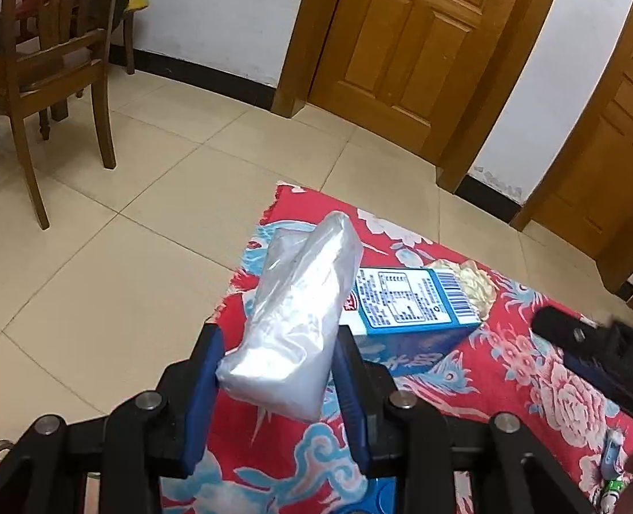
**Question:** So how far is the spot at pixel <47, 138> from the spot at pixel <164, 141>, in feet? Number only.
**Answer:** 1.7

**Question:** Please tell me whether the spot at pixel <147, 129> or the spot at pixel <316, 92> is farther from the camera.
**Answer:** spot at pixel <316, 92>

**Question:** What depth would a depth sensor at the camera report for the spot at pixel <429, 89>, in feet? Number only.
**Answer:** 5.0

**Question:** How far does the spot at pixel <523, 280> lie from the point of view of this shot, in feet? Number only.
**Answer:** 4.4

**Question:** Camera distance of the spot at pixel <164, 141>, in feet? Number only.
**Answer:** 4.0

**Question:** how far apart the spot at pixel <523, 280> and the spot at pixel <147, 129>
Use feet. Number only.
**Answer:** 5.6

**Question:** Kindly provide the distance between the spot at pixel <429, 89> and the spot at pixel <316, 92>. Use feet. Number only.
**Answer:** 2.0

